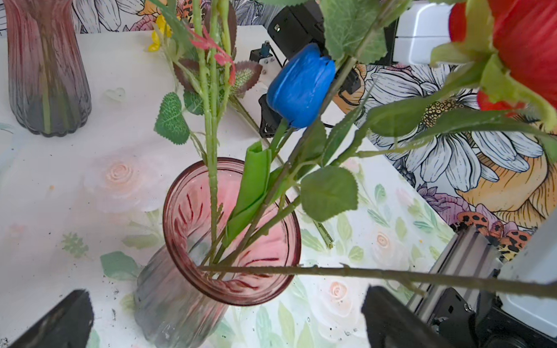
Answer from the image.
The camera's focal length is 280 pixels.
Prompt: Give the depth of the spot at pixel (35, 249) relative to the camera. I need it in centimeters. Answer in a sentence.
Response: The distance from the camera to the spot at pixel (35, 249) is 29.3 centimeters.

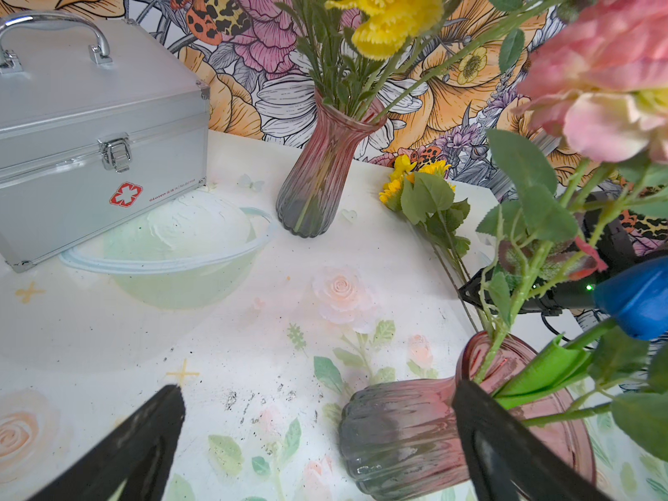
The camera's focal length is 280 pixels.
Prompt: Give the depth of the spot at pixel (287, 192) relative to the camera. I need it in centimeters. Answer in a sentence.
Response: The distance from the camera to the spot at pixel (287, 192) is 44.1 centimeters.

